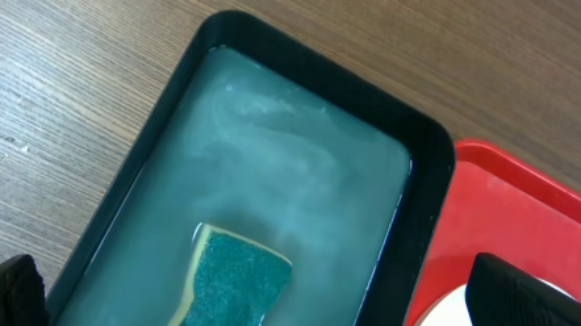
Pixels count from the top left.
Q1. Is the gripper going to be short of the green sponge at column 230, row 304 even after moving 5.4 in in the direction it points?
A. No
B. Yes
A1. A

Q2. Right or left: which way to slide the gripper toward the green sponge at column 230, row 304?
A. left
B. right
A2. A

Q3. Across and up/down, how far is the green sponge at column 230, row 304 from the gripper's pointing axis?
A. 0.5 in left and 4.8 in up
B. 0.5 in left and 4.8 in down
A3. B

